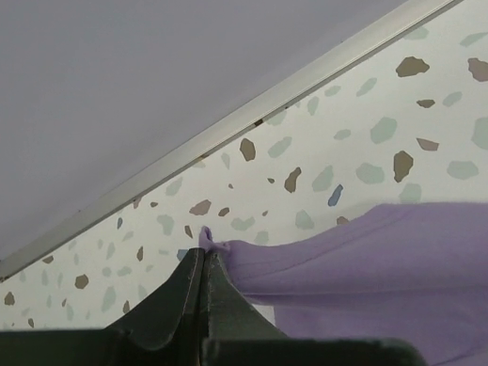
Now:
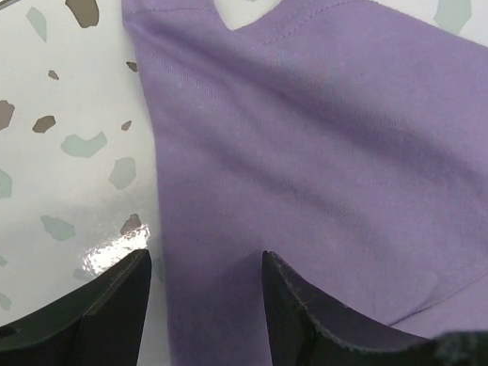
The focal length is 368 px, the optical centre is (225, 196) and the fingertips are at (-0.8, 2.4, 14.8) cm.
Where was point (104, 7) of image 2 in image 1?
[258, 150]
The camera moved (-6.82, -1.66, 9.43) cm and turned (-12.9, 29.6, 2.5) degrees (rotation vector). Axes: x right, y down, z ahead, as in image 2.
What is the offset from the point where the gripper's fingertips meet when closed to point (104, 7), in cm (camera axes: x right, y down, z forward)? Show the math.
In image 1: (258, 150)
Lens distortion: small
Corrected for the turn = (258, 150) rotated by (12.9, -29.6, -2.5) degrees = (48, 54)
Parallax in x = 48 - 104 = -56 px
Pixels from centre = 48 - 225 = -177 px
Depth = (focal length * move right - pixels from centre * move ahead) / parallax = (368 * (-6.82) - (-177) * 9.43) / (-56) = (-2509.76 - (-1669.11)) / (-56) = -840.65 / (-56) = 15.0 cm
Right of the camera = (x - centre x) * depth / focal length = (104 - 225) * 15.0 / 368 = -4.9 cm
Down from the camera = (y - centre y) * depth / focal length = (7 - 196) * 15.0 / 368 = -7.7 cm
From the fingertips = (right, down, depth) - fingertips = (-4.9, -7.7, 15.0) - (-0.8, 2.4, 14.8) = (-4.1, -10.1, 0.2) cm
Would closing now pinch that exact spot? no
